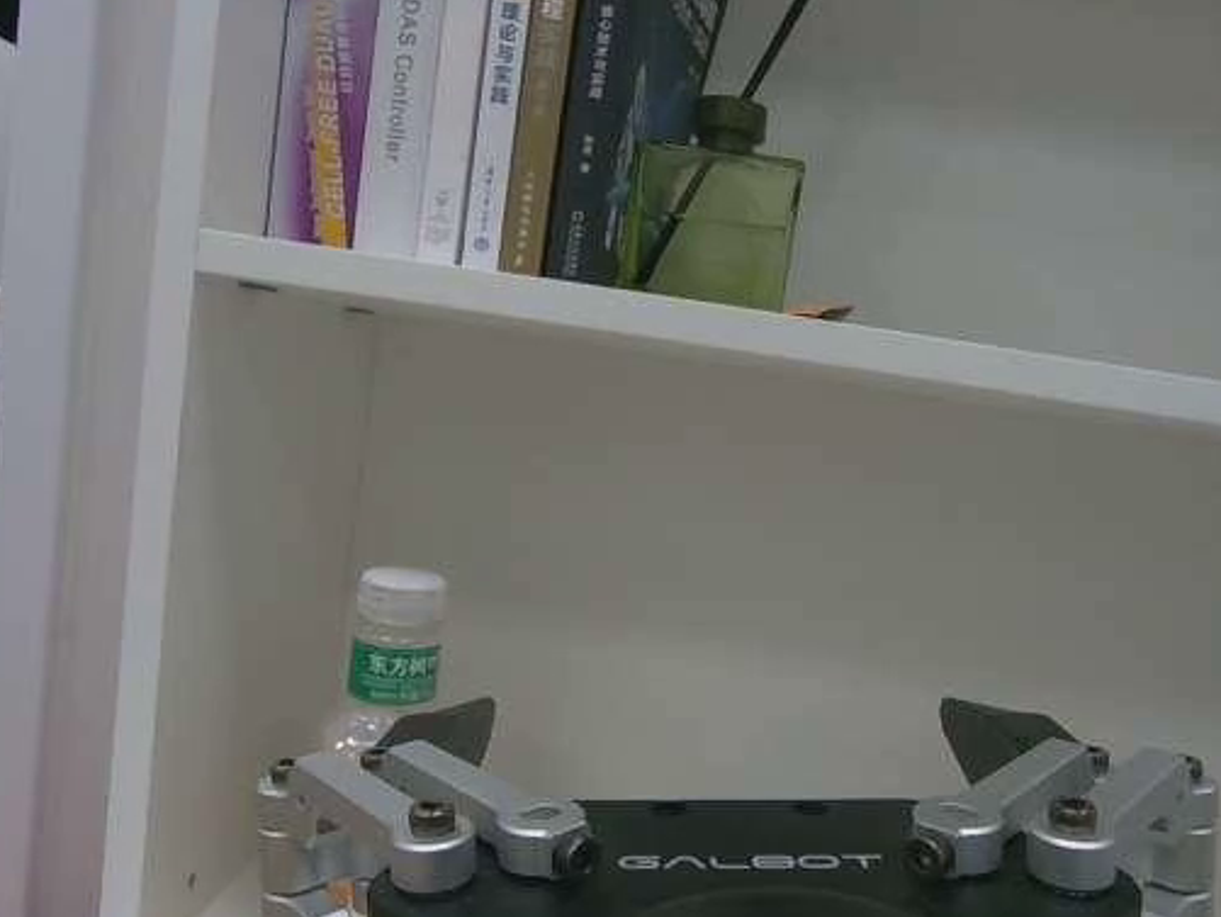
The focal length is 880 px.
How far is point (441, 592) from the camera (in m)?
0.390
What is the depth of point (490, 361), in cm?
55.8
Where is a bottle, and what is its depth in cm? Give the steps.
Location: (392, 660)
Edges: (348, 654), (439, 674)
Size in pixels = sqrt((439 - 348)**2 + (674 - 654)**2) = 93 px
Physical size ~ 4.0 cm
Distance = focal length * physical size / size in pixels = 880 * 4.0 / 93 = 37.8 cm
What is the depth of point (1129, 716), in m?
0.570
